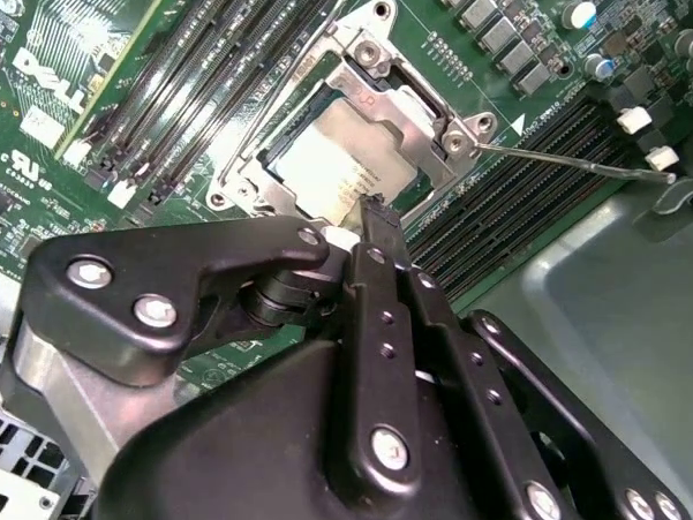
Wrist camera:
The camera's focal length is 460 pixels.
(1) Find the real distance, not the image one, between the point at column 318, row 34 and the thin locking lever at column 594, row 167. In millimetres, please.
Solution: 97 mm
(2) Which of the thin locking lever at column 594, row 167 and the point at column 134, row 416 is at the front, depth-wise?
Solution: the point at column 134, row 416
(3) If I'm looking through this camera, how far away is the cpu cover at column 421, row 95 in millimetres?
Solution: 163 mm
